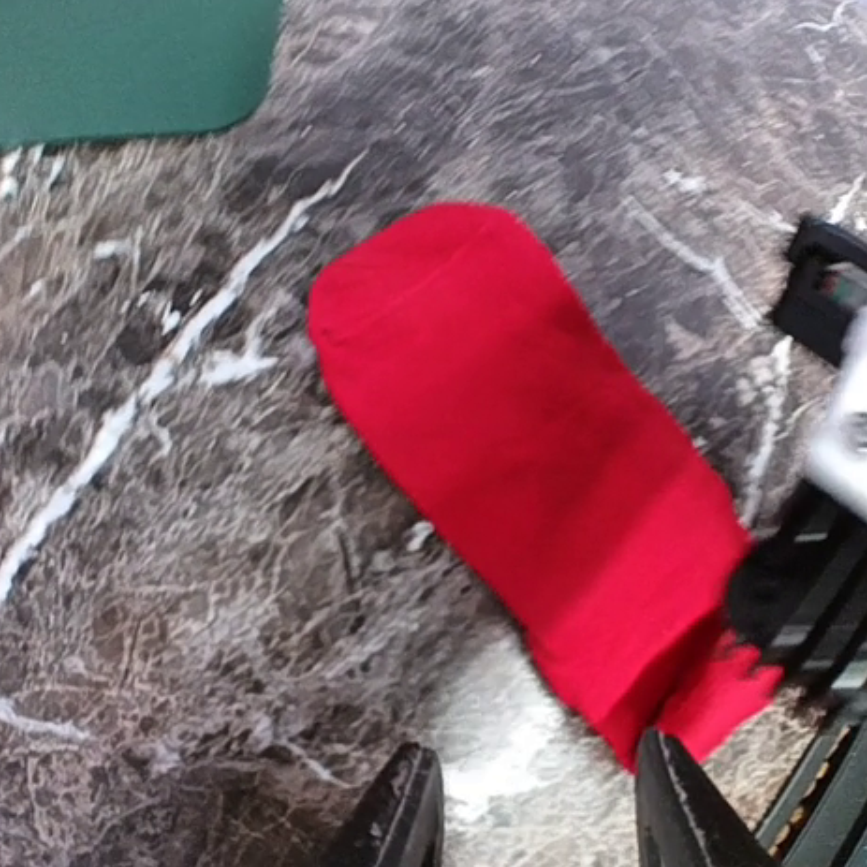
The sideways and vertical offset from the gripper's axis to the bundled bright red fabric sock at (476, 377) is 0.016 m to the left and 0.025 m up.
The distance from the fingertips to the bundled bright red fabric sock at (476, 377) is 0.108 m.
